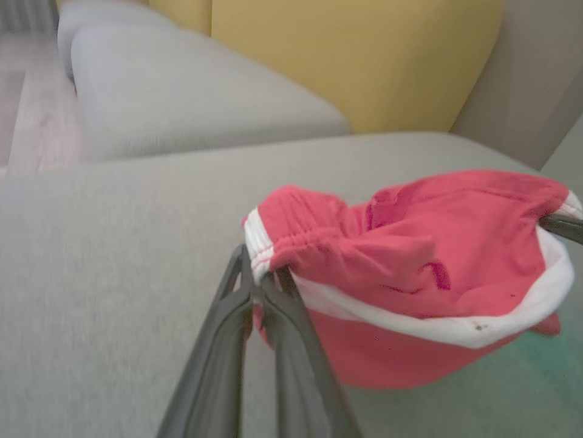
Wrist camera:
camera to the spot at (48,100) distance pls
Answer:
132.3 centimetres.
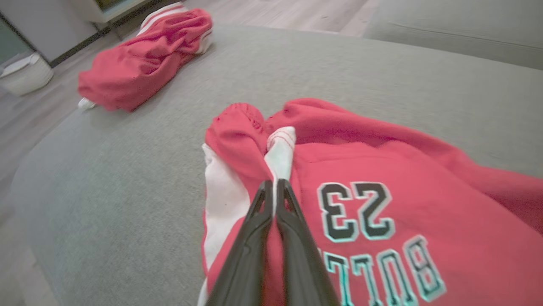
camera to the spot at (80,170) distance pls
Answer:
25.5 centimetres.
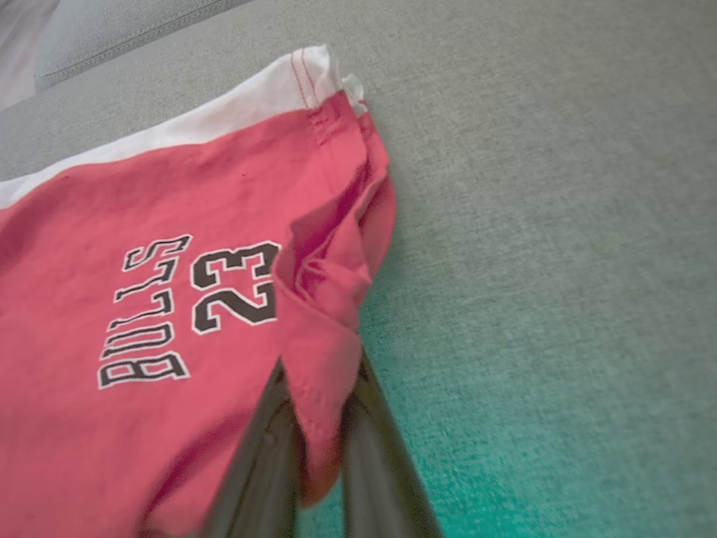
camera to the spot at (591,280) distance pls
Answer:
11.9 centimetres.
